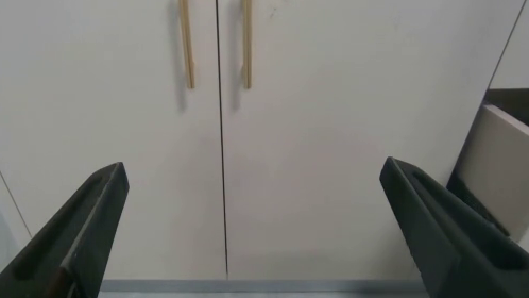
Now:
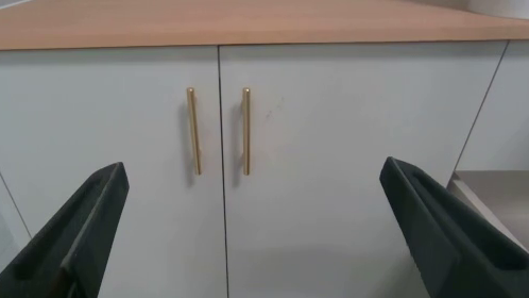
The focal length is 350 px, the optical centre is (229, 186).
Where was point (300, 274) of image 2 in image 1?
[306, 224]
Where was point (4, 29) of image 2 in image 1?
out of view
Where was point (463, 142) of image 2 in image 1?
[497, 50]
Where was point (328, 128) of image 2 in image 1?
[342, 30]
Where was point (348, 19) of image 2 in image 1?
out of view
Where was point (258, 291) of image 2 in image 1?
[260, 245]
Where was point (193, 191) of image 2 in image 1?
[187, 115]
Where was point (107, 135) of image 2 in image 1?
[86, 41]
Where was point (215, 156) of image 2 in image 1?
[210, 70]
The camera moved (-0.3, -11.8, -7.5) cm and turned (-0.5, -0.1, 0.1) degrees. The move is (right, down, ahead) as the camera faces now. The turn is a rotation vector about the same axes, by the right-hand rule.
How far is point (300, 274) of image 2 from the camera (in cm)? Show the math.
Same point in image 1: (306, 224)
Lens distortion: small
Corrected for the turn = (306, 224) rotated by (0.5, 0.1, -0.1) degrees = (307, 221)
Shift in y = 221 - 274 = -53 px
Pixels from centre = 221 - 186 = 35 px
Depth = (focal length * move down - pixels from centre * move ahead) / shift = (350 * (-11.8) - 35 * (-7.5)) / (-53) = (-4130 - (-262.5)) / (-53) = -3867.5 / (-53) = 73.0 cm
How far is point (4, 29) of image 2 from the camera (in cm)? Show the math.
Same point in image 1: out of view, so can't triangulate
Estimated depth ≈ 48.3 cm
